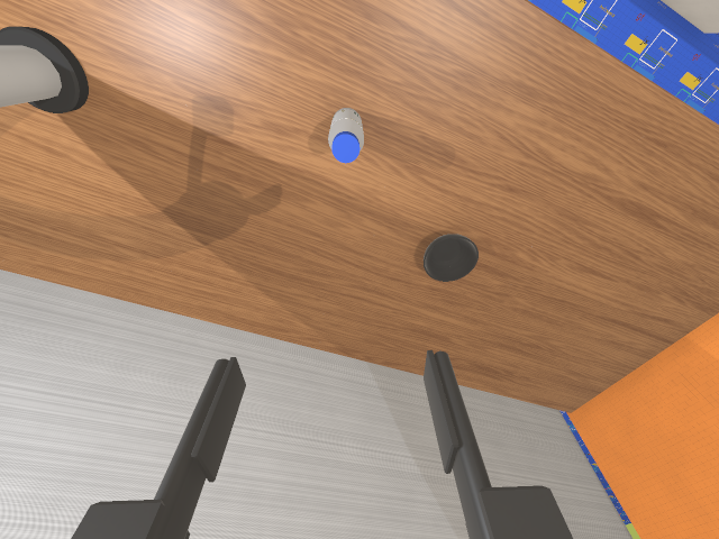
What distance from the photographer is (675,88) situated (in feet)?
3.209

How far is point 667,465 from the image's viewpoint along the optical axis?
0.675 metres

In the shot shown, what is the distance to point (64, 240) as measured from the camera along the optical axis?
53.4 cm

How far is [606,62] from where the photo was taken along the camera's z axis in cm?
40.1

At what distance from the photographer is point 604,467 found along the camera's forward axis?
2.566 feet

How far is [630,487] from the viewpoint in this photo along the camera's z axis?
722 mm

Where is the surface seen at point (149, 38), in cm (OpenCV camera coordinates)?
(-25.4, -27.9, 37.6)

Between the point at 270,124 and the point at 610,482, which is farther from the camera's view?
the point at 610,482

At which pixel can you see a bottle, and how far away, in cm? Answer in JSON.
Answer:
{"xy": [346, 139], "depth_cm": 32.7}

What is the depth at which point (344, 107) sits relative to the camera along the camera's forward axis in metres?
0.424

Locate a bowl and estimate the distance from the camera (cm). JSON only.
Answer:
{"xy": [451, 257], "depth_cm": 56.8}

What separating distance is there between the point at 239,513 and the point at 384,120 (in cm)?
61.6

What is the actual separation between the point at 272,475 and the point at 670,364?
0.902 metres

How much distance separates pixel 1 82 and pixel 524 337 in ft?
2.955

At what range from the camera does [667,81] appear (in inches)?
38.07

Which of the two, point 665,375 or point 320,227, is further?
point 665,375

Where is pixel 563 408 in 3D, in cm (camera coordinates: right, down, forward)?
(58.0, 39.4, 88.4)

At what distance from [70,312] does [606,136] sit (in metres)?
0.968

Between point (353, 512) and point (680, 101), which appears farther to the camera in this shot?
point (353, 512)
